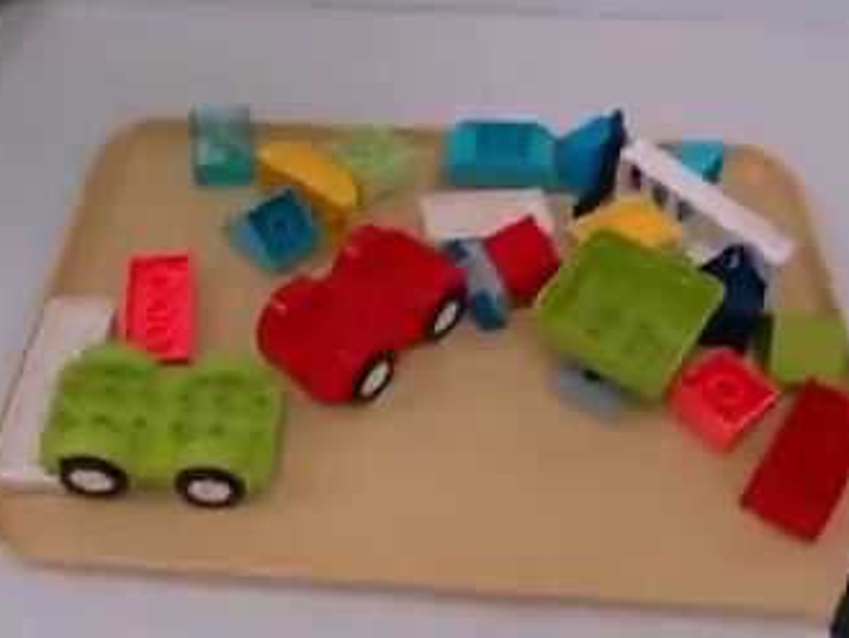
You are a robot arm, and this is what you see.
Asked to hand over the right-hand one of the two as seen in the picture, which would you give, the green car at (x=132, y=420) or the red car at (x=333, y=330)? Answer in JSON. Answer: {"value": "the red car"}
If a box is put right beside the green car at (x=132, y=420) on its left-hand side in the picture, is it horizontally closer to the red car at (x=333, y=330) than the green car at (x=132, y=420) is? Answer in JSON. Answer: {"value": "no"}
